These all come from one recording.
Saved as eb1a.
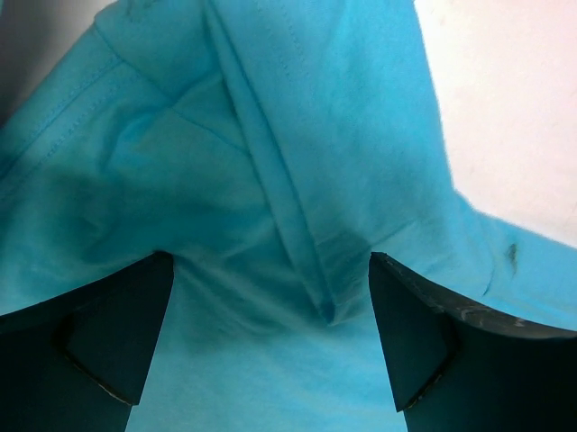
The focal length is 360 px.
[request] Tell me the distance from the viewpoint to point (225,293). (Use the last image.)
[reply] ~15.4 centimetres
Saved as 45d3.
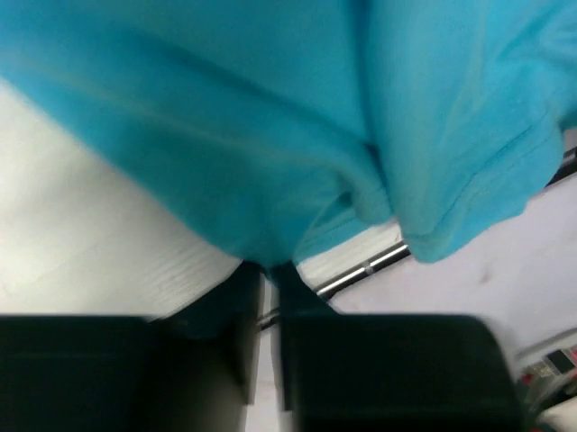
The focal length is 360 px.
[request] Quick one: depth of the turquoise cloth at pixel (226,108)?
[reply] ~8.8 centimetres
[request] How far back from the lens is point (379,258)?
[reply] ~17.8 centimetres
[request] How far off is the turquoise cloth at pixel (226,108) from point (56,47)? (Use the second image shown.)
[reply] ~3.6 centimetres
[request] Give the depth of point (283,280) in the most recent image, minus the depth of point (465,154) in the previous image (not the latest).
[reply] -2.2 centimetres
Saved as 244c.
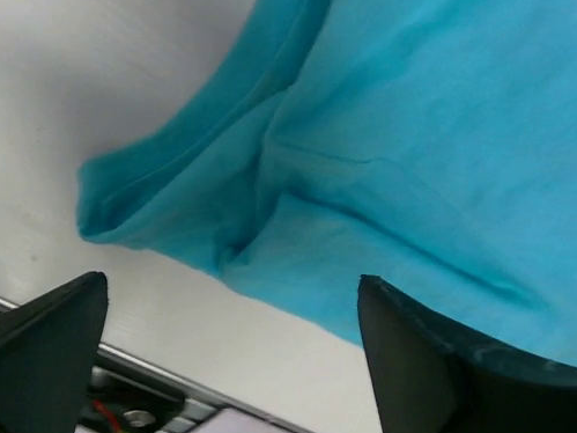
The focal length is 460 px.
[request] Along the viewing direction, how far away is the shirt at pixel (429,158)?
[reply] ~19.3 centimetres
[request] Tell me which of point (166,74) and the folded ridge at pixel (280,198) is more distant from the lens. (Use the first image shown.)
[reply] the folded ridge at pixel (280,198)
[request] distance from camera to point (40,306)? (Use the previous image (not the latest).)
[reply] ~12.9 centimetres
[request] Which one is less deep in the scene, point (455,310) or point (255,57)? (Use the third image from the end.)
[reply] point (455,310)
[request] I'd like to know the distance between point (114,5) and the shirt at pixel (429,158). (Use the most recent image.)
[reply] ~13.5 centimetres
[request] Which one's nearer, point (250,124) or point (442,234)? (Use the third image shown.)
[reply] point (250,124)
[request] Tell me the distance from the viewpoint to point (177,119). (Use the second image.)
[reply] ~8.6 centimetres
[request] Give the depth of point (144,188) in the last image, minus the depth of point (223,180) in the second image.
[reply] 9.0 centimetres
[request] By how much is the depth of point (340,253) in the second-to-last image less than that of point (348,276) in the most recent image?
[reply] 6.1 centimetres
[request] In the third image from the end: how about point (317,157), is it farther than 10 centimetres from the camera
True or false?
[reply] true
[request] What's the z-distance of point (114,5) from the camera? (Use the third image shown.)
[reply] ~15.9 centimetres
